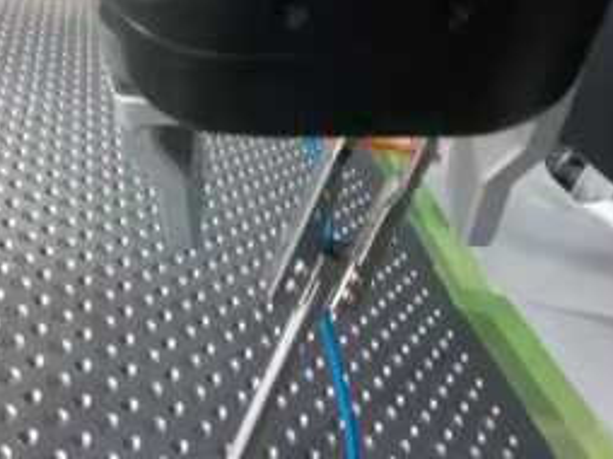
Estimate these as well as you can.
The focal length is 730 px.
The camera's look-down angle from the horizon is 27 degrees.
